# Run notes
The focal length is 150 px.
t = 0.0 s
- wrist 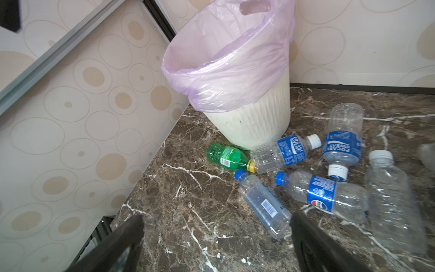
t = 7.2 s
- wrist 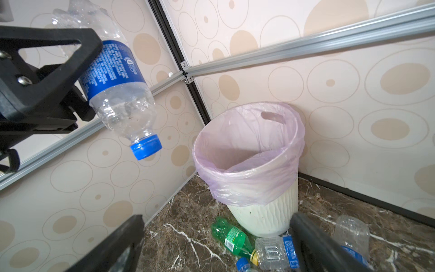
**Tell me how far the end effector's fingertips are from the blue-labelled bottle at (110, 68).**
About 154 millimetres.

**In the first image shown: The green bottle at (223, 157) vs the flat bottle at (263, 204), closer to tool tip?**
The flat bottle.

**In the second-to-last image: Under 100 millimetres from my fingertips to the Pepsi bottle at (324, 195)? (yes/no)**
No.

